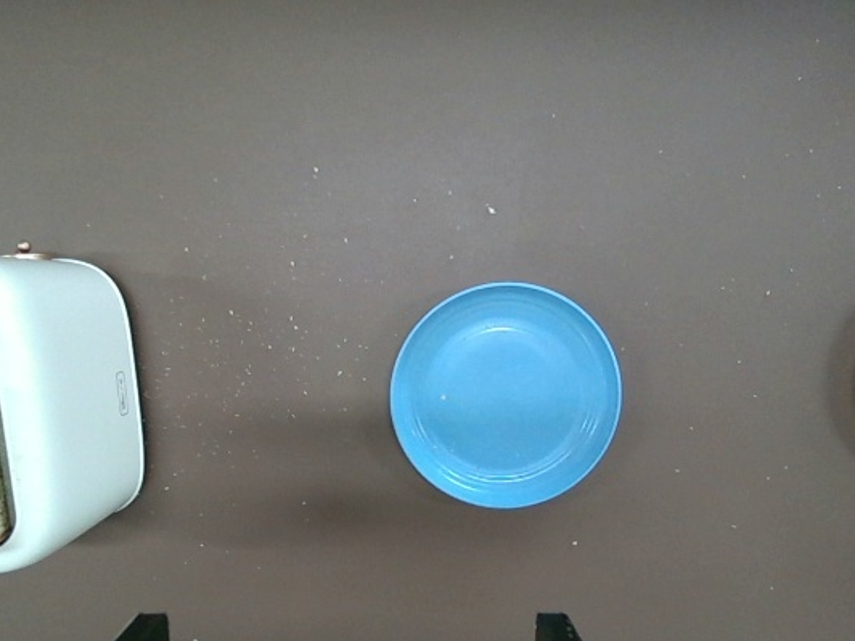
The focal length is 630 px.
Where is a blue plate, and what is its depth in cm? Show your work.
Pixel: (505, 392)
Edges: (391, 395), (621, 395)
Size in the image = 621 - 391 = 230 px
Real size ≈ 19.8 cm
Depth = focal length · real size / size in the image = 630 · 19.8 / 230 = 54.2 cm
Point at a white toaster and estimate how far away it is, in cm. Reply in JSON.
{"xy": [40, 322], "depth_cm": 42.6}
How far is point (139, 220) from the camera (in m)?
0.55
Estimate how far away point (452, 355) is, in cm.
55.0
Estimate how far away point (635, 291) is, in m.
0.54
